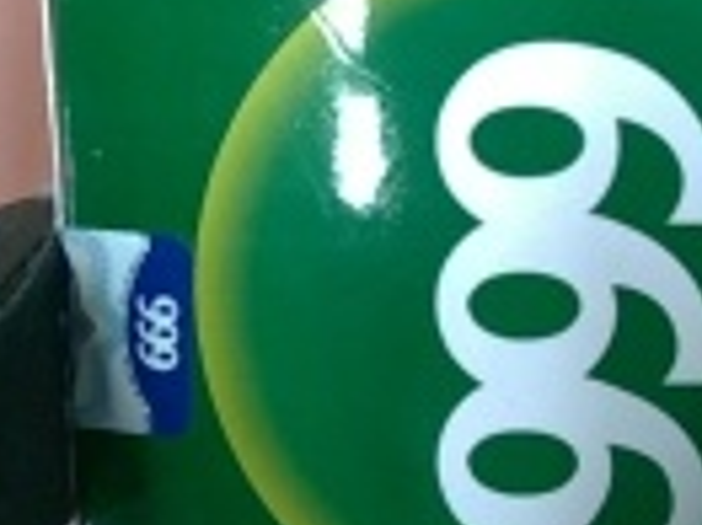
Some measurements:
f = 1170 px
Please report the distance between the lens and the spot at x=104, y=415.
[A] 1.6 inches
[B] 3.6 inches
Answer:
B
Tell me the distance from the camera to the spot at x=677, y=297.
[A] 1.9 inches
[B] 3.2 inches
Answer:
B
From this vantage point, how far off is the spot at x=238, y=29?
[A] 2.2 inches
[B] 1.5 inches
[C] 3.2 inches
[D] 4.6 inches
Answer:
C
How far does the camera sit from the spot at x=474, y=313?
[A] 3.2 inches
[B] 5.0 inches
Answer:
A
